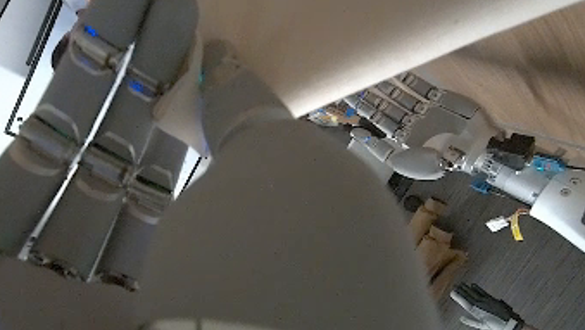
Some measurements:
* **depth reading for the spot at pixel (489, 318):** 1.4 m
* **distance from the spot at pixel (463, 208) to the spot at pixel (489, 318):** 0.9 m
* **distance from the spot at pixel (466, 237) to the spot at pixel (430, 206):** 0.2 m
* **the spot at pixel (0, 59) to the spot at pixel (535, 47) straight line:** 2.3 m
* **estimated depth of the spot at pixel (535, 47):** 0.5 m
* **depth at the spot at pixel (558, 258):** 2.1 m
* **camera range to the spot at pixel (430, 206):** 2.3 m
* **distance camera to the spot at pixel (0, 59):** 1.8 m
